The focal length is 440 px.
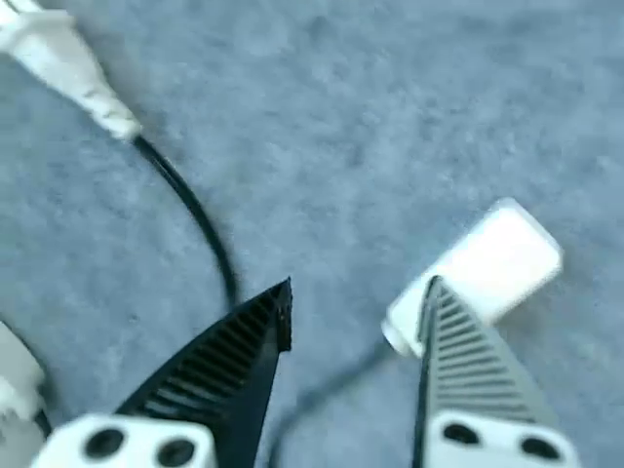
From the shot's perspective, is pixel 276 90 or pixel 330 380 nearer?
pixel 276 90

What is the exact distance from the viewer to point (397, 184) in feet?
0.499

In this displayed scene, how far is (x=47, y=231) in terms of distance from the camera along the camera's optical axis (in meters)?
0.169

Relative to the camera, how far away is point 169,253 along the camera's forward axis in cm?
16.9

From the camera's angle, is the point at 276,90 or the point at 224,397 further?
the point at 276,90

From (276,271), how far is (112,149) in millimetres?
73

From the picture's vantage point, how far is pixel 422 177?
0.493 ft

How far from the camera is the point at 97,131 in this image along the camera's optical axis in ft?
0.500

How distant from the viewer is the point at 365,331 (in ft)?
0.574

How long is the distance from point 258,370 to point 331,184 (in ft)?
0.239

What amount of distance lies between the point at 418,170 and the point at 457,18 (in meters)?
0.047

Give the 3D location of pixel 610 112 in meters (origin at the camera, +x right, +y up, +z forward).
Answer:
(0.093, 0.038, 0.136)

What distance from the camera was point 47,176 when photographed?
16.0 centimetres

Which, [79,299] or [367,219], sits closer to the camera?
[367,219]

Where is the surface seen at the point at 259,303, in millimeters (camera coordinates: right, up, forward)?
(-14, -19, 122)

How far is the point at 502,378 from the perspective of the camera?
0.296ft

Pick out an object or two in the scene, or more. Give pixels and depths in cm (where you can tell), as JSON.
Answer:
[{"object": "black cord", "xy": [194, 214]}, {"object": "white socket block", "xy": [483, 269], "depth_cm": 13.6}, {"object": "white plug", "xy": [63, 55]}]

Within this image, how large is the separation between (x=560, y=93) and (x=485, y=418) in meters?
0.106
